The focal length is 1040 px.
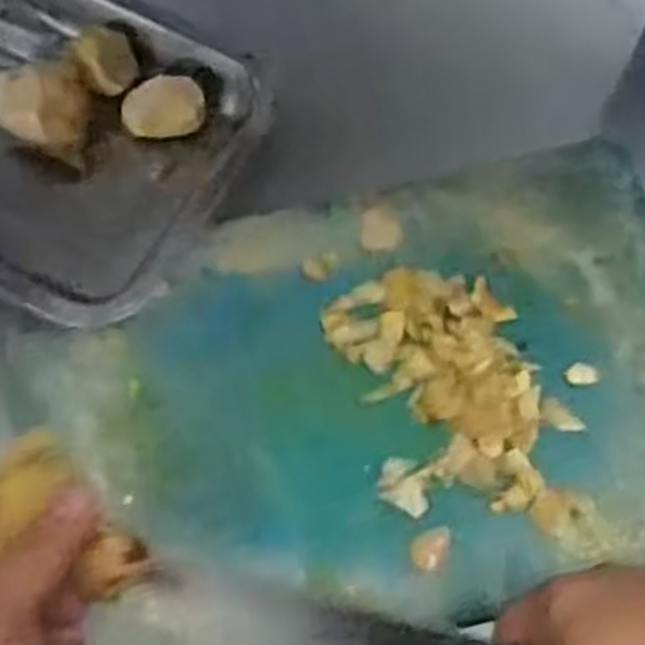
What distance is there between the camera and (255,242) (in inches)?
22.42

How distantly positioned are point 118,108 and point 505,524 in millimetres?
314

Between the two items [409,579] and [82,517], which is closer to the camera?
[82,517]

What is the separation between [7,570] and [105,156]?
0.894ft

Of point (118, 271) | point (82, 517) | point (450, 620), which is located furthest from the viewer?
point (118, 271)

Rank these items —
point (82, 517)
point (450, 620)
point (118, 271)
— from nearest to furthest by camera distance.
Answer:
point (82, 517), point (450, 620), point (118, 271)

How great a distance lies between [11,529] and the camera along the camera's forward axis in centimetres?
43.4

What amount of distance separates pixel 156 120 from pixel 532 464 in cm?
27.6

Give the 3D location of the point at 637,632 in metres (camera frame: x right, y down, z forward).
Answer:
(0.121, 0.119, 0.399)

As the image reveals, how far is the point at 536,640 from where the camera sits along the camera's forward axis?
1.428 ft

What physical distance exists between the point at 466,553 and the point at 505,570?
21 millimetres

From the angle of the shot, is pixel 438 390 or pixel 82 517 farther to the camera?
pixel 438 390

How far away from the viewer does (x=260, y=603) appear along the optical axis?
0.530 meters

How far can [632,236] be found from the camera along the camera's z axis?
1.812 ft

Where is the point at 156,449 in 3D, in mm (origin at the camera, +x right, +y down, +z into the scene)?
(-85, 65, 550)

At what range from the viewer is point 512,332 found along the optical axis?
549mm

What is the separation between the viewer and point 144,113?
58.7 centimetres

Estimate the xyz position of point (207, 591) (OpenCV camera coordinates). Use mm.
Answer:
(-57, 134, 534)

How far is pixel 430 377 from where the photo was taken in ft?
1.796

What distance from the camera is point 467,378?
0.542 m

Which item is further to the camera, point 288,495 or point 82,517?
point 288,495

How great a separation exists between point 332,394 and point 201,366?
7.1 cm

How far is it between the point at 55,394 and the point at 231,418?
92 millimetres
